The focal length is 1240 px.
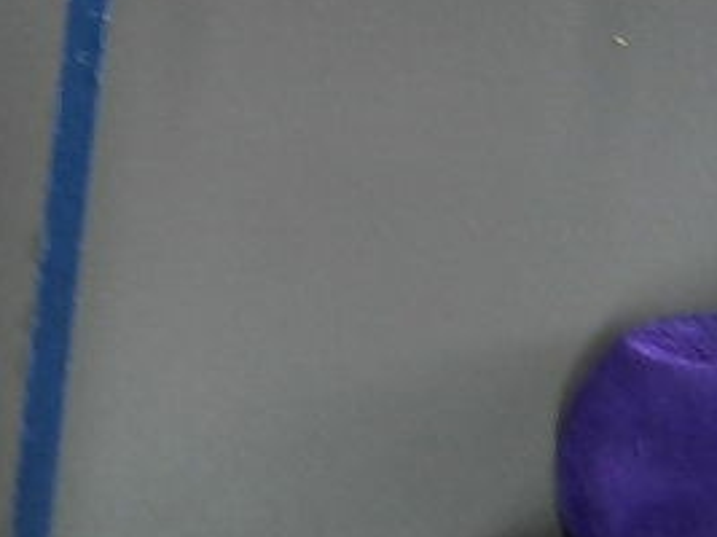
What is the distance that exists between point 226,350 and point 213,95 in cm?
6.2

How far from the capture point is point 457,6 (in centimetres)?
29.5

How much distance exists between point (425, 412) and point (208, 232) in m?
0.069

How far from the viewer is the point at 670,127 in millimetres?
302

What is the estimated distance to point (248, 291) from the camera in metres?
0.301

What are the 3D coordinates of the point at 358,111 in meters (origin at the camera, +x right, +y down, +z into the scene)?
(0.000, -0.038, 0.297)

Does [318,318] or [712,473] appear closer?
[712,473]

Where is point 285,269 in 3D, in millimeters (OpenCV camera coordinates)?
(-18, 0, 301)

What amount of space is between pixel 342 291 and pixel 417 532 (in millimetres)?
63

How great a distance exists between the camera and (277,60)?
294 millimetres

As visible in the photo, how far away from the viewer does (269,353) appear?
304mm

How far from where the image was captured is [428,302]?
0.304m

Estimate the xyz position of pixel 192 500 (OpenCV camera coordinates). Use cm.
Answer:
(-4.1, 5.7, 30.7)

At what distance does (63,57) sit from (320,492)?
0.123 meters

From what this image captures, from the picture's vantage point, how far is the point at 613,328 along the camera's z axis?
0.308m

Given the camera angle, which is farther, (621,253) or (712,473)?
(621,253)

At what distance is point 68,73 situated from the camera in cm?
29.2

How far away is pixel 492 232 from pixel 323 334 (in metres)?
0.048

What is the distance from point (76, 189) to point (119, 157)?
0.52 inches

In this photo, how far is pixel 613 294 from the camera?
30.7 centimetres
